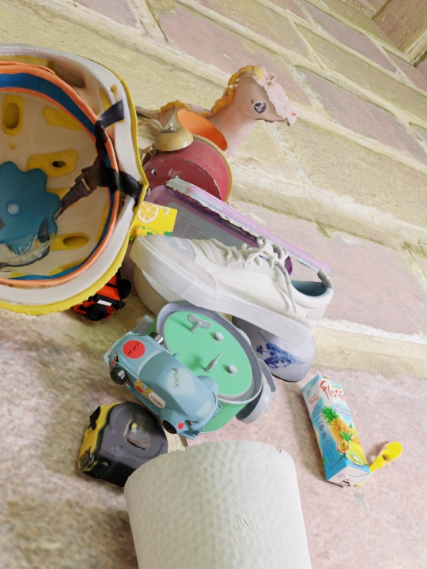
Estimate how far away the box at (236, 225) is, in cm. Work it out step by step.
Edge pixels: (165, 183), (325, 274)
Real span across the view: about 21.4 cm
Span in pixels = sqrt((325 - 165)^2 + (274 - 183)^2) = 184 px
Focal length: about 730 px
Depth = focal length * real span / span in pixels = 730 * 21.4 / 184 = 84.9 cm
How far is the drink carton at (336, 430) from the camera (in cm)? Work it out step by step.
Edge pixels: (318, 375), (352, 486)
Real span across the view: about 12.8 cm
Span in pixels = sqrt((352 - 318)^2 + (486 - 375)^2) = 116 px
Depth = focal length * real span / span in pixels = 730 * 12.8 / 116 = 80.6 cm
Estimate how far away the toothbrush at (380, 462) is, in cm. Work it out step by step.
Edge pixels: (356, 486), (399, 442)
Real span across the view: about 7.1 cm
Span in pixels = sqrt((399 - 356)^2 + (486 - 442)^2) = 62 px
Depth = focal length * real span / span in pixels = 730 * 7.1 / 62 = 83.6 cm
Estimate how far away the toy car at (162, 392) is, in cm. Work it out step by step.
Edge pixels: (112, 346), (210, 421)
Real span across the view: about 10.5 cm
Span in pixels = sqrt((210 - 112)^2 + (421 - 346)^2) = 123 px
Depth = focal length * real span / span in pixels = 730 * 10.5 / 123 = 62.3 cm
